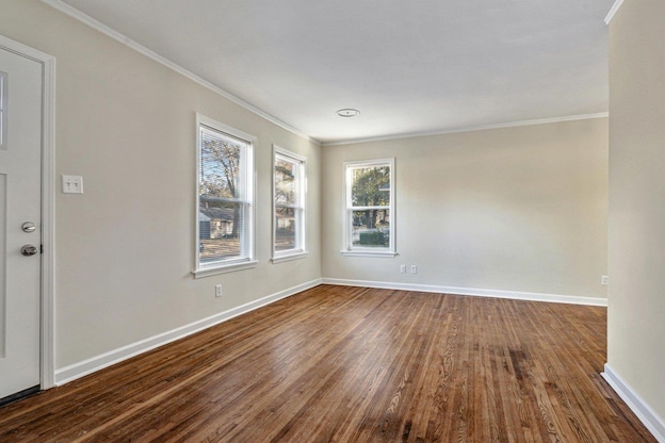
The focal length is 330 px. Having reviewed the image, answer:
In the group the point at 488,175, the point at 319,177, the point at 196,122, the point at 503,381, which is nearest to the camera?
the point at 503,381

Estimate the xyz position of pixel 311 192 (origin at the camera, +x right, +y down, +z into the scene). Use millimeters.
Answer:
(-367, -516, 5840)

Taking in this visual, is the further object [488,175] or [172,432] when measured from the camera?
[488,175]

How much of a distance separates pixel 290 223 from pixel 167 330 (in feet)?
8.58

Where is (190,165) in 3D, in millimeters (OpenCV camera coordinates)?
(-1445, -568, 3365)

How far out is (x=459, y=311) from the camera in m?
4.21

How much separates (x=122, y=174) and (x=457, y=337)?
11.1ft

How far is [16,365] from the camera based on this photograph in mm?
2078

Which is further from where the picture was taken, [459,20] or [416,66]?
[416,66]

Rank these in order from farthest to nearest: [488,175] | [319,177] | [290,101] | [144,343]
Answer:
1. [319,177]
2. [488,175]
3. [290,101]
4. [144,343]

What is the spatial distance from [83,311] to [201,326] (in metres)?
1.22

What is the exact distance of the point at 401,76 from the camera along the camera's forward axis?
3323 millimetres

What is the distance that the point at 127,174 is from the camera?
2.74m

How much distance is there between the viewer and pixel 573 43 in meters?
2.73

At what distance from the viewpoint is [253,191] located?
4279 millimetres

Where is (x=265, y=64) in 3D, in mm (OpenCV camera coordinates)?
(-624, -1473, 3109)

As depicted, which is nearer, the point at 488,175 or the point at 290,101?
the point at 290,101

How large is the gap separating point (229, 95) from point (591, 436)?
4211 millimetres

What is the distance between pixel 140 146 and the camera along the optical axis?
112 inches

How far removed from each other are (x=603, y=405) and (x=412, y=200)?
380cm

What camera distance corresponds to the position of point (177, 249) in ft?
10.5

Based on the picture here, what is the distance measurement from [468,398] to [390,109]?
3.39 metres

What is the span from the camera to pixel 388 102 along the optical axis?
13.3 ft
